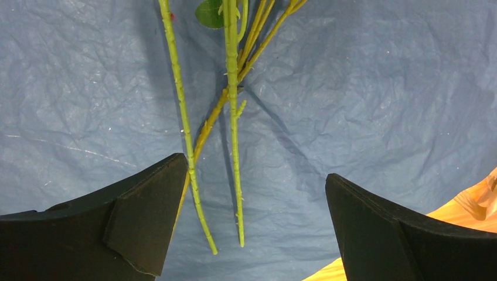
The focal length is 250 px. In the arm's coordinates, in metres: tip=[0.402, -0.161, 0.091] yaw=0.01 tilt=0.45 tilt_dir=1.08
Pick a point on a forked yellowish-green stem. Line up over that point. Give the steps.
Forked yellowish-green stem: pixel (164, 17)
Going straight down, the gripper lands at: (234, 126)
Offset right in the image ≈ -0.043 m
Offset up in the image ≈ 0.082 m
Image right, in the arm's axes = (cos(yaw), sin(yaw)) = (cos(0.01), sin(0.01)) = (1.000, 0.010)
Image up, in the arm's axes = (-sin(yaw), cos(yaw)) = (-0.010, 1.000)
Move = offset right · image right + offset up · image up = -0.043 · (1.000, 0.010) + 0.082 · (-0.010, 1.000) = (-0.044, 0.082) m
New position = tip + move = (0.402, -0.161) + (-0.044, 0.082) = (0.358, -0.079) m
Distance to move = √((-0.044)² + 0.082²) = 0.093 m
Lined up to begin with (within 0.02 m)? 0.093 ≥ 0.02, so no
